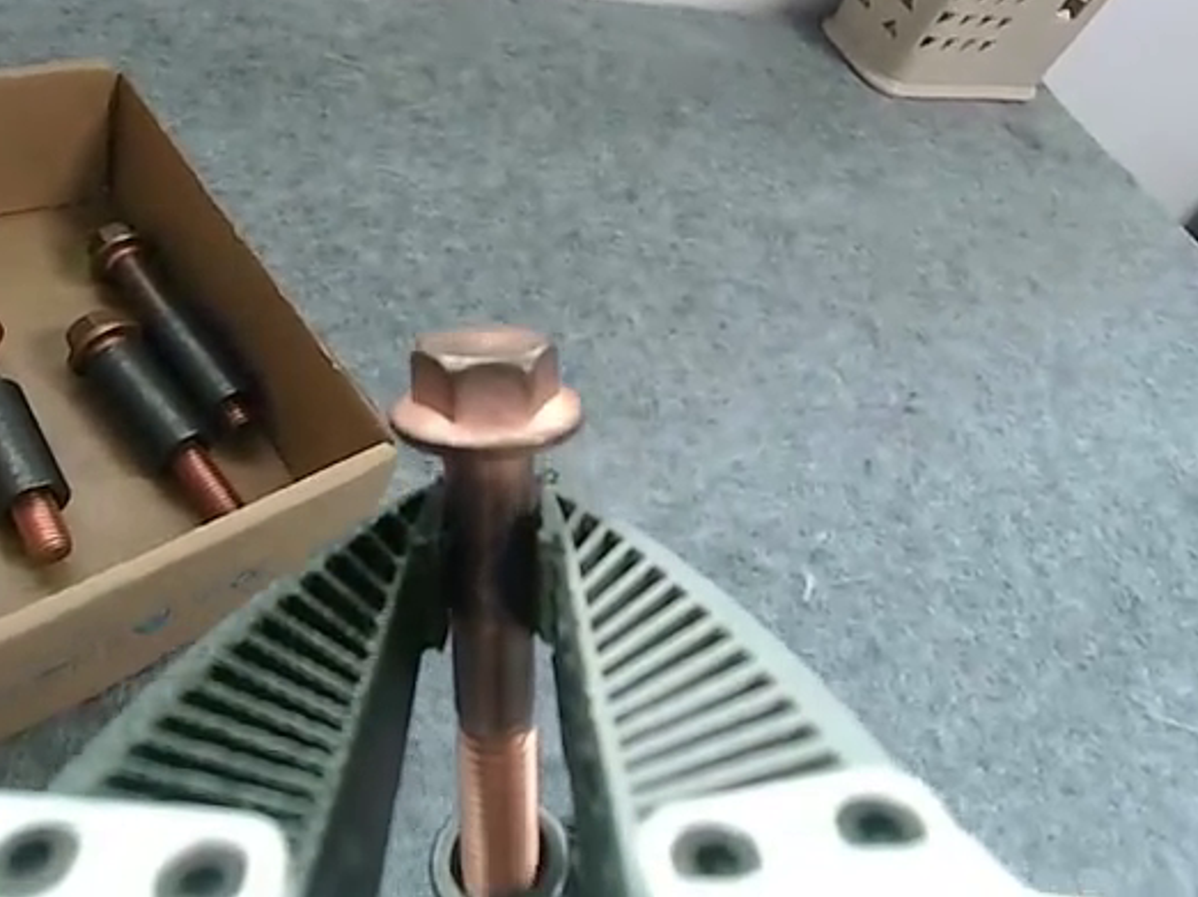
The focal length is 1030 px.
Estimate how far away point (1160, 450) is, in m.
0.443
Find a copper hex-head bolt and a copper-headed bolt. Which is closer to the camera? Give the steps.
Copper hex-head bolt: pixel (8, 453), depth ≈ 24.6 cm
Copper-headed bolt: pixel (109, 356), depth ≈ 27.2 cm
Compare the depths: 24.6 < 27.2
Answer: copper hex-head bolt
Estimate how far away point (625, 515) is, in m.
0.321
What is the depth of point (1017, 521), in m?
0.383
